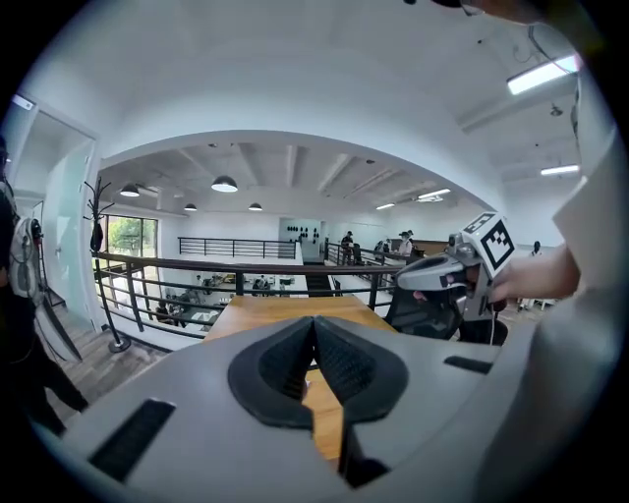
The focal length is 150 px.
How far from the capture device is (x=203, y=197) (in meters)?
5.599

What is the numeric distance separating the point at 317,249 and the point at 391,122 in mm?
6449

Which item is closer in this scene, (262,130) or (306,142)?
(262,130)

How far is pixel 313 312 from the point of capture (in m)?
0.905

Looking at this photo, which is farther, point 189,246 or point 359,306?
point 189,246

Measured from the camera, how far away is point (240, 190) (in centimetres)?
598.0

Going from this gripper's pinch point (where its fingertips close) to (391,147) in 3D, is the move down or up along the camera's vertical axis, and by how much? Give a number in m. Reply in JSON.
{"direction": "up", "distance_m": 1.151}

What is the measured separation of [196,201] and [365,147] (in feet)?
23.802

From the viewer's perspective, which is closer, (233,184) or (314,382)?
(314,382)

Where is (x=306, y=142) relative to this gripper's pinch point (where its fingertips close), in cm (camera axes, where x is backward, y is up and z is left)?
(-118.0, 108.5, 8.6)

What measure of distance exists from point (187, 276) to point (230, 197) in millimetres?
3812

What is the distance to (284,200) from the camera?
6.513 m

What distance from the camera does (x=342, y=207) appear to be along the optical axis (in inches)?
282.47

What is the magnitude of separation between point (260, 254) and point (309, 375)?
22.446 feet

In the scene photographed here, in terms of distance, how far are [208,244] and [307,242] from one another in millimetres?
4764

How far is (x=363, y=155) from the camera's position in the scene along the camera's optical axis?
1461 mm

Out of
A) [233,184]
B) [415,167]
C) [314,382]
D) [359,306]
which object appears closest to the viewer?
[314,382]

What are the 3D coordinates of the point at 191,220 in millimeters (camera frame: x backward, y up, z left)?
(-5696, 1233, 5726)

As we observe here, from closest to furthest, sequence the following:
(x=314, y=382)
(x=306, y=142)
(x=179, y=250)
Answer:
(x=314, y=382)
(x=306, y=142)
(x=179, y=250)

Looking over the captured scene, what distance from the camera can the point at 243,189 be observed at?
6.013 m

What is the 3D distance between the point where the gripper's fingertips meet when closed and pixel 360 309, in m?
0.996

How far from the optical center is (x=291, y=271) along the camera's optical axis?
4.050 feet

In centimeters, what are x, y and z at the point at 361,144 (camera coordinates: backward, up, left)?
(-128.2, 102.9, -47.3)

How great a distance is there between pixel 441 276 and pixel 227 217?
7.438 m

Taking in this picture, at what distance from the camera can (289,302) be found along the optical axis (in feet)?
3.418

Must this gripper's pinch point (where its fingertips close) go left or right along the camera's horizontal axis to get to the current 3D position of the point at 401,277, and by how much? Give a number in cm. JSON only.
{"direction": "right", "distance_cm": 13.0}

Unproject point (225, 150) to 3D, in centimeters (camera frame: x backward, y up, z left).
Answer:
(-344.7, 277.2, 254.4)
